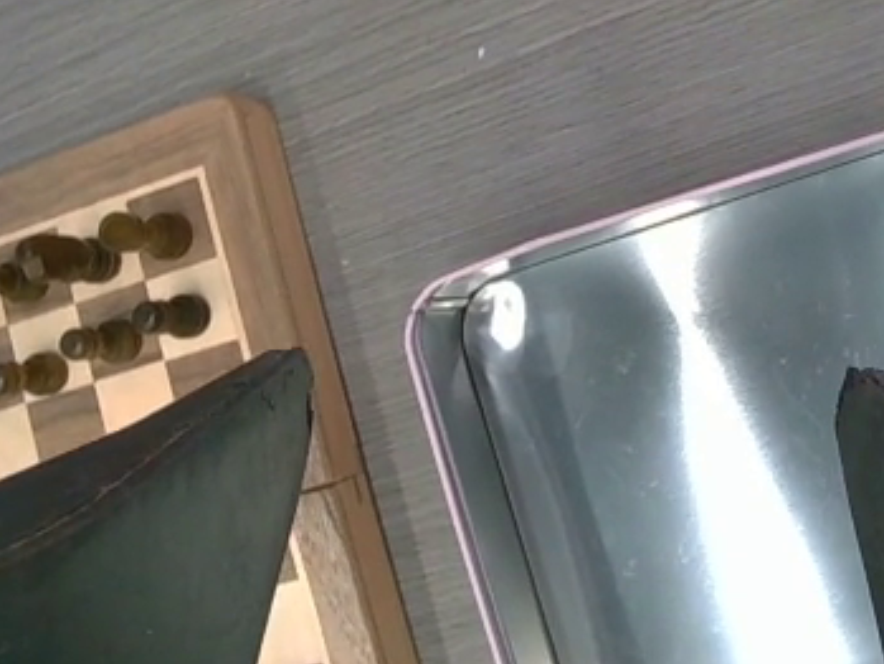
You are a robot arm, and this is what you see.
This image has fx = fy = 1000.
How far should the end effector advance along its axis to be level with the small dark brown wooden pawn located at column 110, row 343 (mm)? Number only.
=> 119
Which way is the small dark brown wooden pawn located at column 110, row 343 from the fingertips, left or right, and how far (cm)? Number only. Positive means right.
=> -16.6
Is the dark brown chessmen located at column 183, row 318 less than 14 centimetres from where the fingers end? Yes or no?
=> no
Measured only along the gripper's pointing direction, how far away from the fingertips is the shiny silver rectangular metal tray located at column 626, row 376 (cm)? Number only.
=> 10.8
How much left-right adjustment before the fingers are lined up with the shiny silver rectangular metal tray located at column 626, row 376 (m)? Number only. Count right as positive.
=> +0.015
